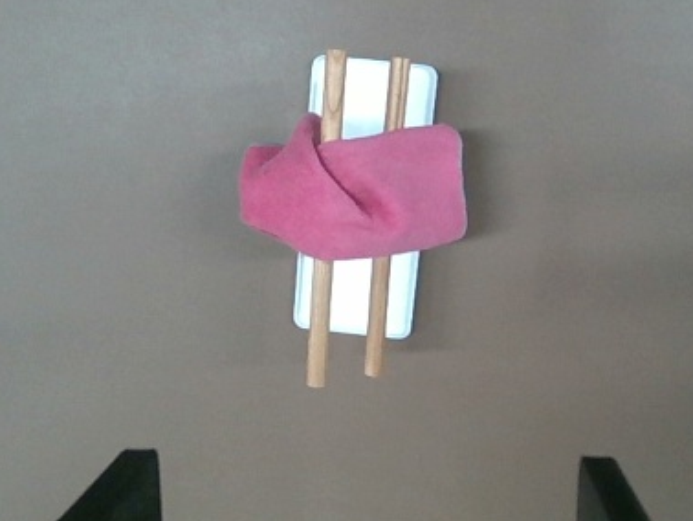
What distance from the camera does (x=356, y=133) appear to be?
1.987 feet

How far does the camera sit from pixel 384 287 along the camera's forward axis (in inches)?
21.44

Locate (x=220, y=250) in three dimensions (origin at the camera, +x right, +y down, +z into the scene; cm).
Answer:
(-11.1, -1.0, 64.8)

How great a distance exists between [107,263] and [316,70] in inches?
10.13

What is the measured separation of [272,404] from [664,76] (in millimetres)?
454

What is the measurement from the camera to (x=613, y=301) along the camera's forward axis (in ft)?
2.013

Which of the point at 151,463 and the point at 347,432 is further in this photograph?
the point at 347,432

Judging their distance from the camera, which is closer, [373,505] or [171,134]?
[171,134]

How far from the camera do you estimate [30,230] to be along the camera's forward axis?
2.180ft

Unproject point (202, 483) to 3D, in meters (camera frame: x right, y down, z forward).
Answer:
(-0.136, 0.212, 0.702)

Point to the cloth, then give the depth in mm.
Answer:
(358, 193), 483 mm

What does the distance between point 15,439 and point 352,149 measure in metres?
0.462

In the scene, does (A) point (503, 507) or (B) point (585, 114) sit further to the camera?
(A) point (503, 507)

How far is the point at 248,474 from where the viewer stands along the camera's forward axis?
0.694m

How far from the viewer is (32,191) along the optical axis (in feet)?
2.151

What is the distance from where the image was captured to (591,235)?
0.603 m

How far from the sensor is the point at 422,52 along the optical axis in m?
0.587

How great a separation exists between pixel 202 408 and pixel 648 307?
0.418 metres

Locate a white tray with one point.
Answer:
[395,312]
